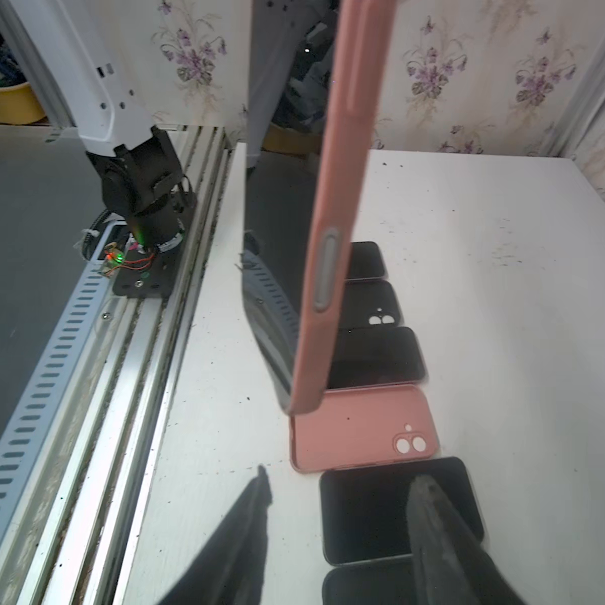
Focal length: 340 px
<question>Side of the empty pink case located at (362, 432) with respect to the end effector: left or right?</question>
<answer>right</answer>
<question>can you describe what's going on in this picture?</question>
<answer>a pink-edged phone is held up close to the camera over a white tabletop, where a row of dark phones or cases and a pink case is laid out. a white robot arm with a black base is mounted on metal rails to the left. the wall behind has floral wallpaper.</answer>
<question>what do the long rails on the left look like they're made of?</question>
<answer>metal, probably aluminum</answer>
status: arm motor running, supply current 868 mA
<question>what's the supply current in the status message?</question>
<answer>868 mA</answer>
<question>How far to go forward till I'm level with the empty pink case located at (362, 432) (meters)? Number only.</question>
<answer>0.198</answer>
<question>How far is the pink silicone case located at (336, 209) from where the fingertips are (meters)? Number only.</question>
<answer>0.072</answer>
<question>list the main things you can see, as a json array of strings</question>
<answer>["pink-edged phone", "pink phone case", "dark phones or cases", "white table", "robot arm", "metal rails", "black gripper fingers", "floral wallpaper", "yellow container"]</answer>
